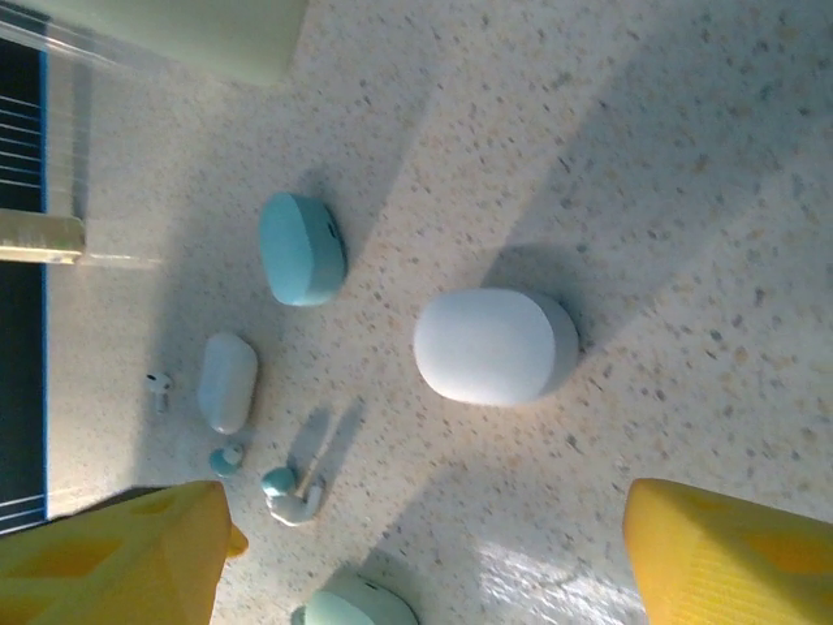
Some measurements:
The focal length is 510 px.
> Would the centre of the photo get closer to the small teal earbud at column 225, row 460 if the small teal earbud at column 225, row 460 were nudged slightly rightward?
yes
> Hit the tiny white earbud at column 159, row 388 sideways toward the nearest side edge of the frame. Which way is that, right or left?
left
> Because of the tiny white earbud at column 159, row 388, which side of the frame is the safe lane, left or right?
right
